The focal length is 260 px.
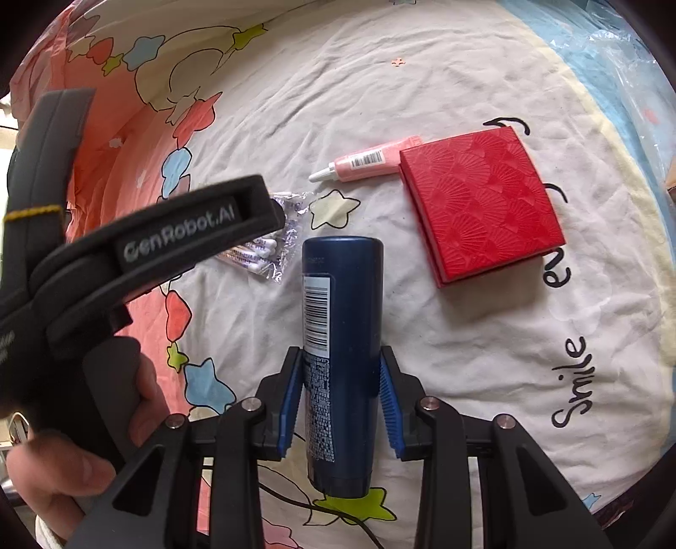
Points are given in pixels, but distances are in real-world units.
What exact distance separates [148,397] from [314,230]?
134mm

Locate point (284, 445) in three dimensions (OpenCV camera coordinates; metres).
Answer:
(-0.016, 0.047, 0.067)

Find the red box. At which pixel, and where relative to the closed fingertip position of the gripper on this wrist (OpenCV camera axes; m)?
[482,199], offset (0.064, -0.077, -0.030)

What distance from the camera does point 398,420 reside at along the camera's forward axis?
0.238 feet

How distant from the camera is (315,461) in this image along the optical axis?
0.330ft

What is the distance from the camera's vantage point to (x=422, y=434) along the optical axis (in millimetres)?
67

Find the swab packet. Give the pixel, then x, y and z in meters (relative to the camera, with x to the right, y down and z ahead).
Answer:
(269, 253), at (-0.044, -0.023, 0.162)

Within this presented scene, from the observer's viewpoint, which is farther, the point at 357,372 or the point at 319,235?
the point at 319,235

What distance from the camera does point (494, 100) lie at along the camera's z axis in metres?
0.122

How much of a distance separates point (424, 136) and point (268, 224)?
12.7 centimetres

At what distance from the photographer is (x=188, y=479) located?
0.050 meters

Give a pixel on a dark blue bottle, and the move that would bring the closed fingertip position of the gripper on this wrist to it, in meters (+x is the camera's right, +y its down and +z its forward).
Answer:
(339,322), offset (-0.001, -0.024, -0.033)

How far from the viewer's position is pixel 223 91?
0.211 m

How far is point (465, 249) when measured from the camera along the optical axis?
102 millimetres

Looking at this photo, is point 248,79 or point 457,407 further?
point 248,79

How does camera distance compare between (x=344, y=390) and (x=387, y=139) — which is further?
(x=387, y=139)

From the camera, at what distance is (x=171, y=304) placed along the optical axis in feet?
0.707

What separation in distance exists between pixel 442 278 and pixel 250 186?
0.092 metres

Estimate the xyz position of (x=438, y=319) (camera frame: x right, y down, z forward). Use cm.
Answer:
(5.5, 1.7, 13.5)

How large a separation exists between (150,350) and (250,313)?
0.537 feet
